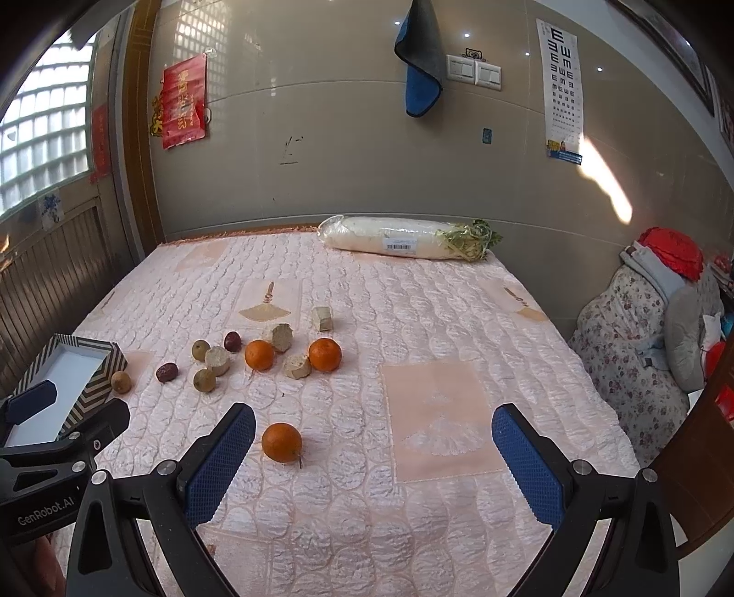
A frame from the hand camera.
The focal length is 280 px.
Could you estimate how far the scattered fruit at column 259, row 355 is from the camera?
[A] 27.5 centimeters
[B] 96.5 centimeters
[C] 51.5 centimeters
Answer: [A]
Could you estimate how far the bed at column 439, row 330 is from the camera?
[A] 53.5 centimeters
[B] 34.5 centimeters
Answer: [B]
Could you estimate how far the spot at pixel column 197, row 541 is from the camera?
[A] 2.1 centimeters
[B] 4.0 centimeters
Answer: [B]
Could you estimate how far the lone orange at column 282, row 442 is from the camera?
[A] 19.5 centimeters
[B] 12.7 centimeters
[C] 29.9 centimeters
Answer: [A]
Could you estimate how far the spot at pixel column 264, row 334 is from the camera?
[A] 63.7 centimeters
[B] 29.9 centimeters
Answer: [B]
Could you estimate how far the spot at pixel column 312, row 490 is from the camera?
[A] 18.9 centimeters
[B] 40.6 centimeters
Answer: [A]
